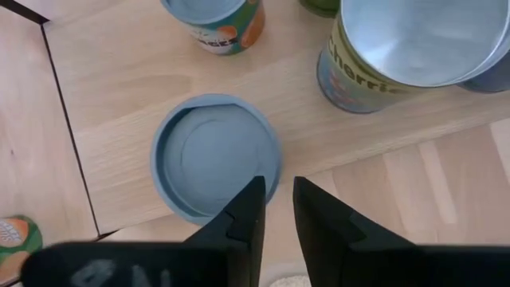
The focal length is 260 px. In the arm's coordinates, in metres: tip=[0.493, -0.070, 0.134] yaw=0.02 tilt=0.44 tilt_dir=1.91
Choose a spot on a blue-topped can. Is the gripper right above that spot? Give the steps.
Blue-topped can: at (224, 22)
Going straight down, the gripper lands at: (285, 173)
Gap right in the image ≈ -0.036 m
Gap up in the image ≈ 0.096 m
Image right, in the arm's axes = (cos(yaw), sin(yaw)) = (cos(0.02), sin(0.02)) = (1.000, 0.020)
Image up, in the arm's axes = (-sin(yaw), cos(yaw)) = (-0.020, 1.000)
Move = gap right × image right + gap up × image up = -0.036 × (1.000, 0.020) + 0.096 × (-0.020, 1.000) = (-0.038, 0.095) m
New position = tip + move = (0.493, -0.070) + (-0.038, 0.095) = (0.455, 0.025) m
Length of the move = √((-0.038)² + 0.095²) = 0.102 m
Lined up (within 0.02 m)? 0.102 ≥ 0.02, so no
